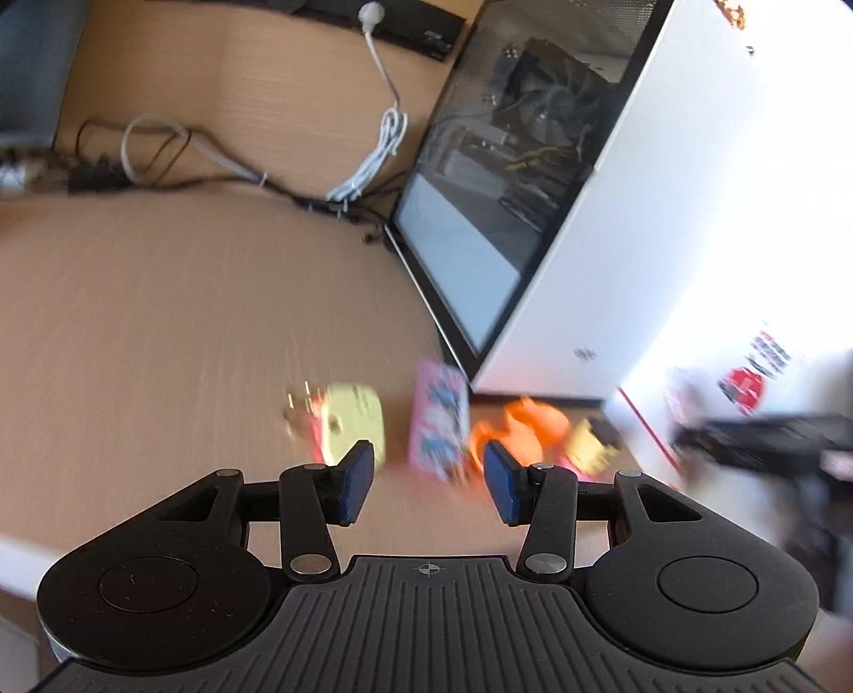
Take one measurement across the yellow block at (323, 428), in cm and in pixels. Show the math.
Real span ≈ 6.6 cm
Edge pixels: (287, 428), (384, 428)
Span in pixels = 384 − 287 = 97 px
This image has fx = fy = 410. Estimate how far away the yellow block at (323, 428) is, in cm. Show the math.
Depth = focal length × real span / span in pixels = 410 × 6.6 / 97 = 27.9 cm
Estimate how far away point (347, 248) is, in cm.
52.9
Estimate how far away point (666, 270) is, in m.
0.34
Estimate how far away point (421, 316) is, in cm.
45.7
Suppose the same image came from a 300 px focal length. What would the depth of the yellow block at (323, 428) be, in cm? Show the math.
Depth = focal length × real span / span in pixels = 300 × 6.6 / 97 = 20.4 cm
